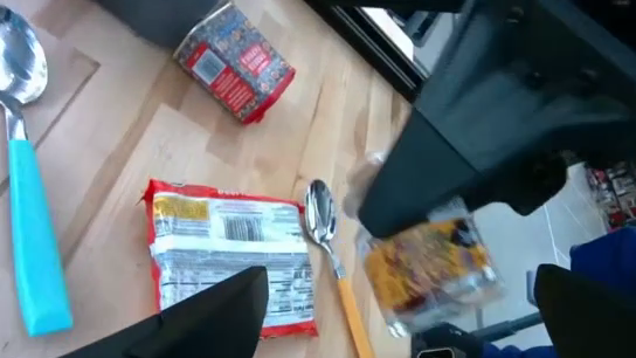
What is the Euclidean distance from the gripper fingertips to the yellow-handled spoon at (319, 198)? [cm] Leave out the unit.
26.9
